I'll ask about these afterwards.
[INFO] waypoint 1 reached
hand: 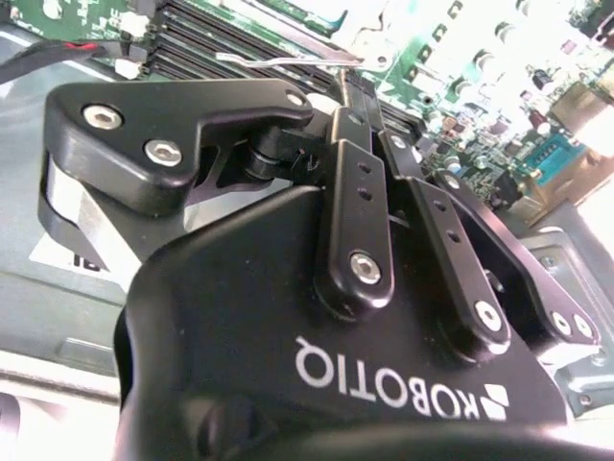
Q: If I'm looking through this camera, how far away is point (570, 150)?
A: 7.8 inches
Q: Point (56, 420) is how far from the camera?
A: 10.2 inches
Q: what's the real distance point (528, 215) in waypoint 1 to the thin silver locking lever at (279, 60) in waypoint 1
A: 6.2 inches
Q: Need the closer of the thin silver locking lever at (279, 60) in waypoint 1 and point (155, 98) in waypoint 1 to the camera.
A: point (155, 98) in waypoint 1
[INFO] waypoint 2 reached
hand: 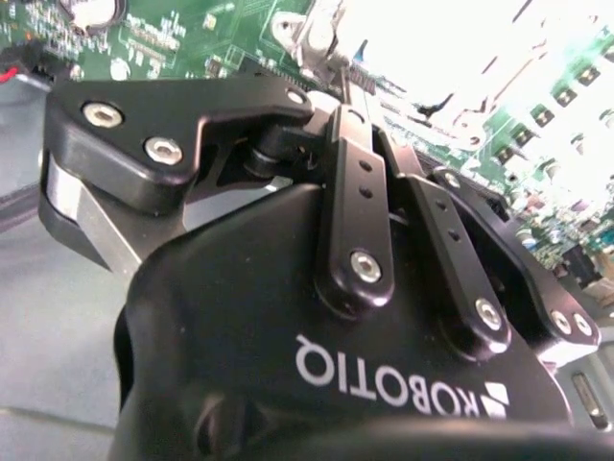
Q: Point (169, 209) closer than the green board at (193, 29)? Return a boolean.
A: true
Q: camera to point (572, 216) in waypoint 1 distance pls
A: 7.5 inches
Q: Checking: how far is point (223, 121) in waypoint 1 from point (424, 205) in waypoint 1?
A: 2.0 inches
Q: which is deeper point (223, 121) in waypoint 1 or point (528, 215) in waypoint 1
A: point (528, 215) in waypoint 1
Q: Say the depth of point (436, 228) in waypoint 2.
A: 3.3 inches
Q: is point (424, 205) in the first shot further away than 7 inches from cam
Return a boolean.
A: false
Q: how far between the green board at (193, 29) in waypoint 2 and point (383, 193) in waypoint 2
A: 4.2 inches
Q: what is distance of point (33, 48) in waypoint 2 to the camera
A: 5.6 inches
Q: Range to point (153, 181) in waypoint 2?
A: 2.6 inches
